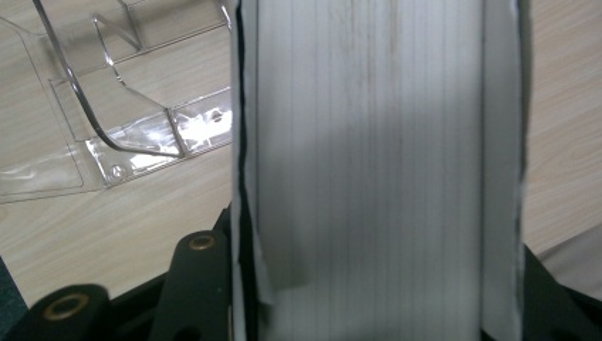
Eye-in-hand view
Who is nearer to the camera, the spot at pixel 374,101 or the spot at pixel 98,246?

the spot at pixel 374,101

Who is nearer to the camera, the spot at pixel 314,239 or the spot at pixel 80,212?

the spot at pixel 314,239

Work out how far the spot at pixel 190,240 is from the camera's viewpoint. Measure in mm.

76 mm

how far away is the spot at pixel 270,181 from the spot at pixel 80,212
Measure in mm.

279 mm

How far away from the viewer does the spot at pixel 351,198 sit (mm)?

62 mm

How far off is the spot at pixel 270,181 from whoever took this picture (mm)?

63 mm

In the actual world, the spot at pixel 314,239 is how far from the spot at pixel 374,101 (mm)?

30 mm

